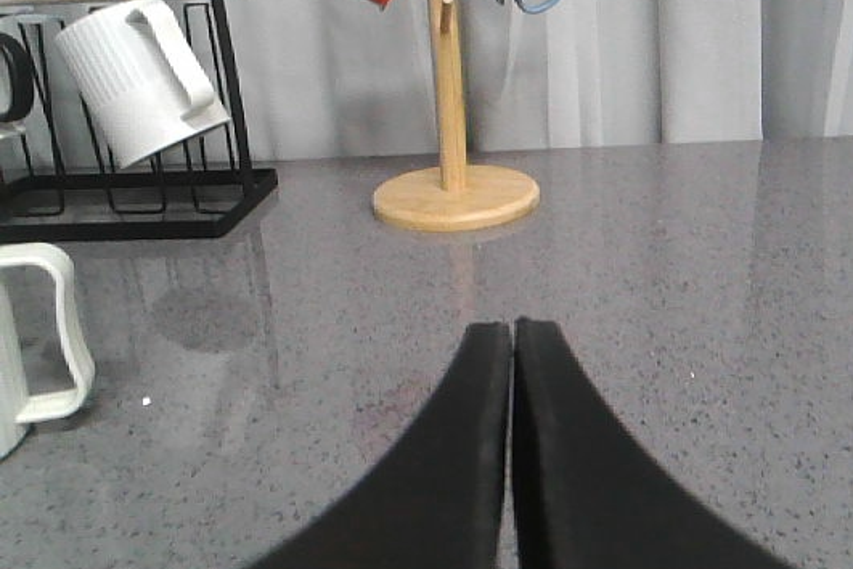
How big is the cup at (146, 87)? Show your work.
Real size ≈ 10.0 cm
Endpoints: (106, 8), (175, 144)
Apparent size = √((175 - 106)² + (144 - 8)²) = 153 px
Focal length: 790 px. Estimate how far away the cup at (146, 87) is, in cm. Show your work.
Distance from the camera = focal length × real size / apparent size = 790 × 10.0 / 153 = 51.6 cm
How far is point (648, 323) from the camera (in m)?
0.43
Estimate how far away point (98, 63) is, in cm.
53.4
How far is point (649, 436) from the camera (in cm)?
33.4
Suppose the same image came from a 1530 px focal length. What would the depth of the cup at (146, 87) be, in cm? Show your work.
Distance from the camera = focal length × real size / apparent size = 1530 × 10.0 / 153 = 100.0 cm
